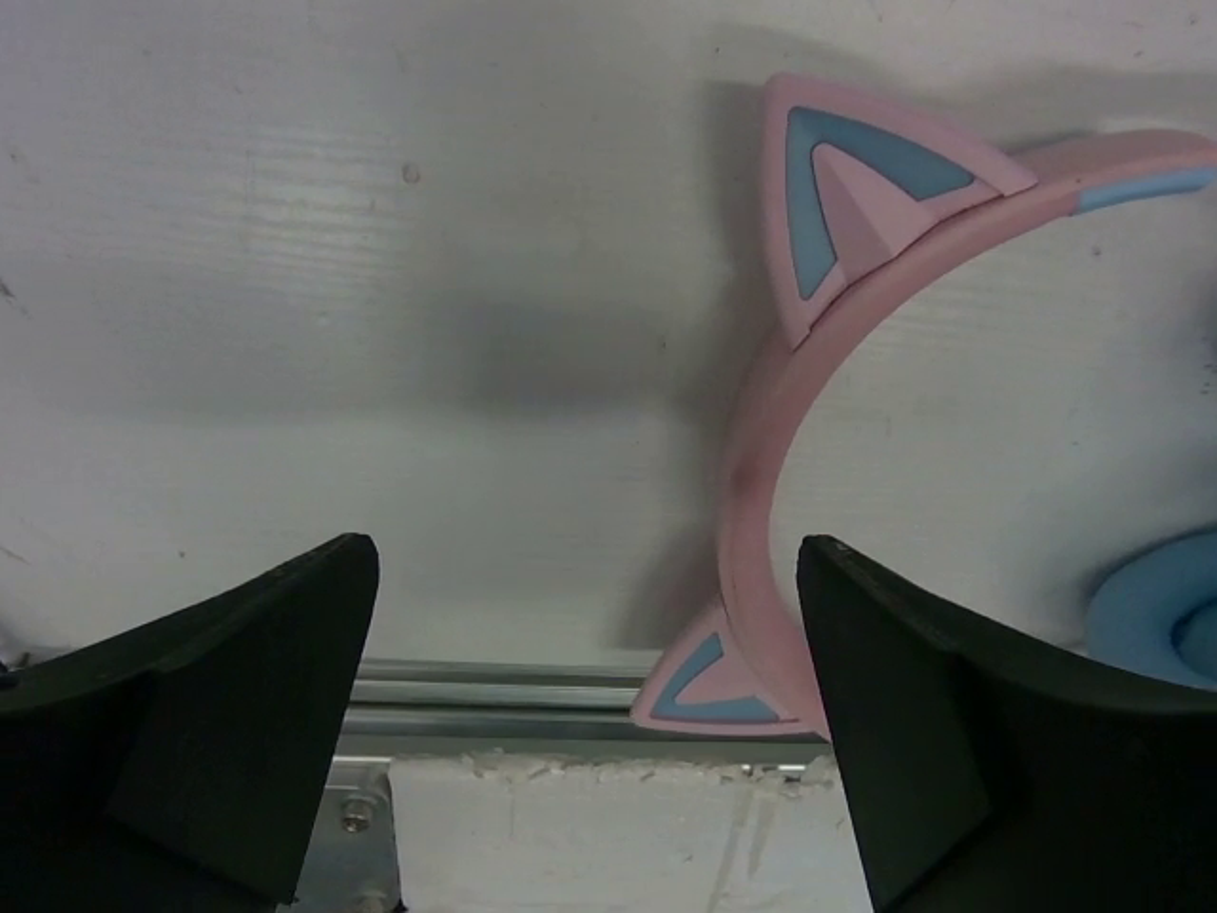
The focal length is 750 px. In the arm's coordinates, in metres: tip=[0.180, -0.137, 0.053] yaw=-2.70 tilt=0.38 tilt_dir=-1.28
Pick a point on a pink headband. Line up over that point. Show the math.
Pink headband: at (752, 478)
Spot straight below the gripper: (579, 432)
Offset right in the image ≈ 0.039 m
Offset up in the image ≈ 0.001 m
Image right, in the arm's axes = (cos(yaw), sin(yaw)) = (cos(-2.70), sin(-2.70)) = (-0.904, -0.427)
Image up, in the arm's axes = (-sin(yaw), cos(yaw)) = (0.427, -0.904)
Move = offset right × image right + offset up × image up = 0.039 × (-0.904, -0.427) + 0.001 × (0.427, -0.904) = (-0.035, -0.018) m
Target = tip + move = (0.180, -0.137) + (-0.035, -0.018) = (0.145, -0.155) m
Distance to move = √((-0.035)² + (-0.018)²) = 0.039 m
Lined up before the move (within 0.02 m)? 0.039 ≥ 0.02, so no
